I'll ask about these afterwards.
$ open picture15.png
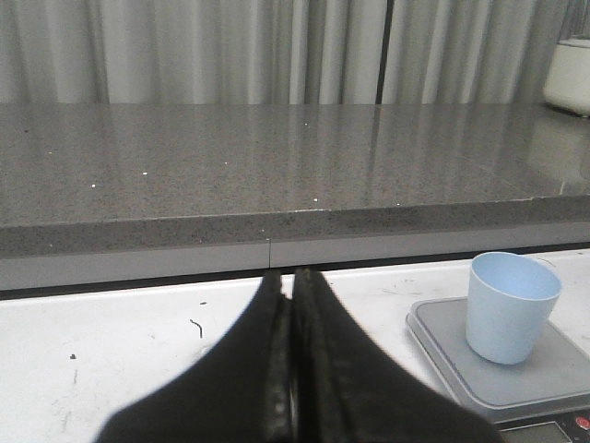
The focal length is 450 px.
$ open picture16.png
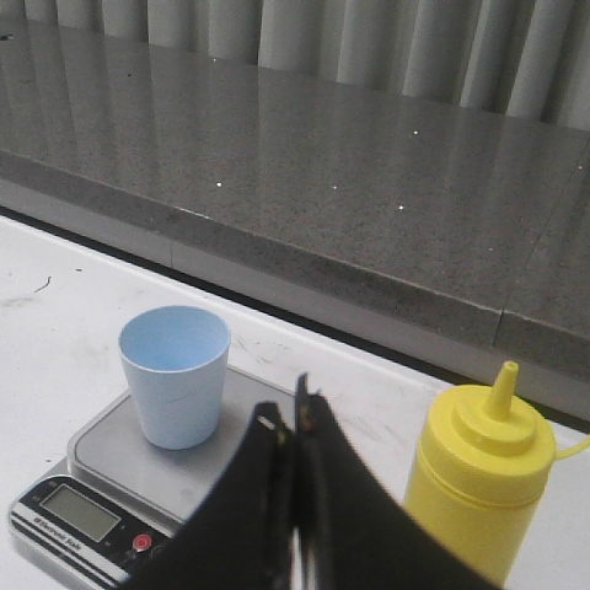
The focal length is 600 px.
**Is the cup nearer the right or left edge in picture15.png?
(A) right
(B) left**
A

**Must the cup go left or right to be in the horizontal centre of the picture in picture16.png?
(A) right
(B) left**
A

